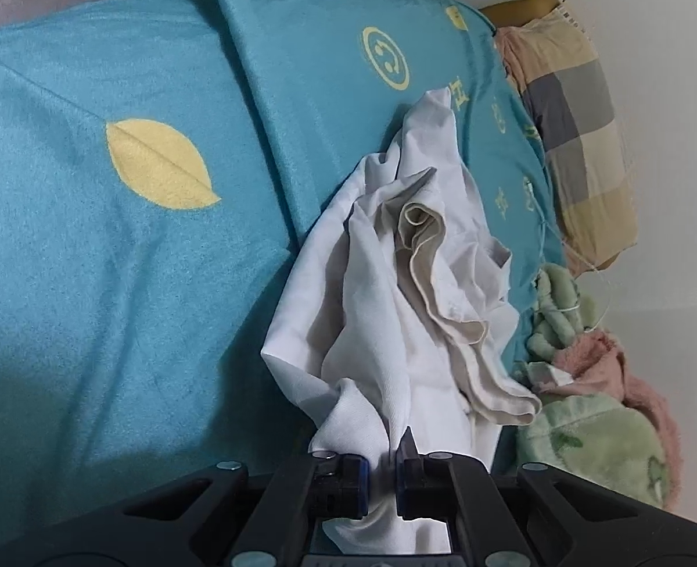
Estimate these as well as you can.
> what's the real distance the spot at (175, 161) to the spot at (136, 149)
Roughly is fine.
~2 centimeters.
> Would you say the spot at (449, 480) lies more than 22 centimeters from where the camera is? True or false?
False.
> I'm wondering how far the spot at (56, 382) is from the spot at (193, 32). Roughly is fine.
~20 centimeters.
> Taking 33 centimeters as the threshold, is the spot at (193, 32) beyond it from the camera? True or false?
False.
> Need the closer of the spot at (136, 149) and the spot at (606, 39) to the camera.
The spot at (136, 149).
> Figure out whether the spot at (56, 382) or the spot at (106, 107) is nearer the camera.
The spot at (56, 382).
